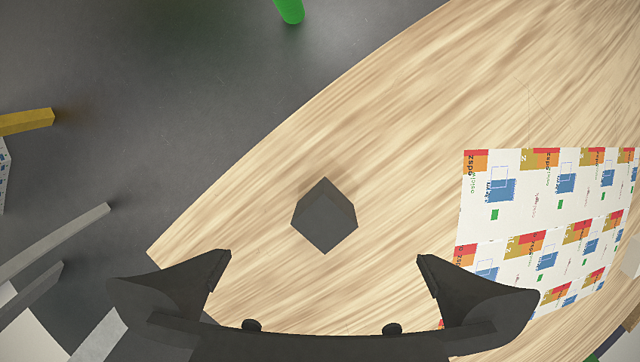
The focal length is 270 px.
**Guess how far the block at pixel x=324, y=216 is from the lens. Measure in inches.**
The camera is 6.0 in from the block at pixel x=324, y=216.

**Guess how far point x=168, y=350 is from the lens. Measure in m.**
1.510 m, roughly.

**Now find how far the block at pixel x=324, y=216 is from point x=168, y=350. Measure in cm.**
The distance is about 216.1 cm.

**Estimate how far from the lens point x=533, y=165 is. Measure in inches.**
I'd say 6.9 in.

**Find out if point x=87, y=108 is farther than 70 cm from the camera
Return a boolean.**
True

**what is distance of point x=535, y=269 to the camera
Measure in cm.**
Approximately 20.4 cm.

